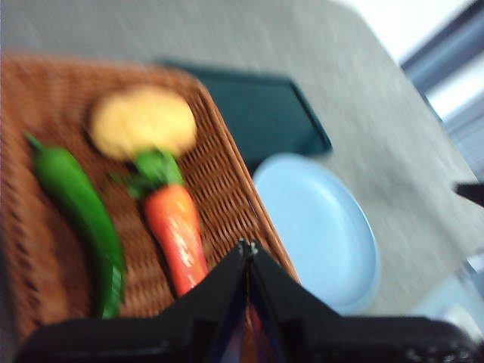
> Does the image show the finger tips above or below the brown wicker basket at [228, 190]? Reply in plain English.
The finger tips appear below the brown wicker basket at [228, 190] in the image.
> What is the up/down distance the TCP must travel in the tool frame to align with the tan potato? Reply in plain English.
In gripper coordinates, the vertical delta from the gripper's pointing axis to the tan potato is 1.9 centimeters up.
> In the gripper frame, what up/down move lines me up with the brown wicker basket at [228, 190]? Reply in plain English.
For the arm to point straight at the brown wicker basket at [228, 190], its up/down shift in the tool frame is 5.1 centimeters down.
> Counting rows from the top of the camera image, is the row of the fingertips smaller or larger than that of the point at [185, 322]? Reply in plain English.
The row number is smaller for the fingertips.
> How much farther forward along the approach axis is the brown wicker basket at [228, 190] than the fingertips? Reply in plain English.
For the fingertips to be even with the brown wicker basket, the arm must advance 19.2 centimeters.
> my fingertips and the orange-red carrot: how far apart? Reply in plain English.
The straight-line distance between the gripper tips and the orange-red carrot is 15.6 centimeters.
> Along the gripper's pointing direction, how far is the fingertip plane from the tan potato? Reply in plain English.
For the fingertips to be even with the tan potato, the arm must advance 17.4 centimeters.
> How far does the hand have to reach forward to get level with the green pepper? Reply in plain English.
Depth-wise, along the approach, the green pepper lies in front of the fingers by 11.3 centimeters.
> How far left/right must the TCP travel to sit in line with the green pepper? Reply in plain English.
The left-right offset of the green pepper with respect to the end effector is 12.3 centimeters left.
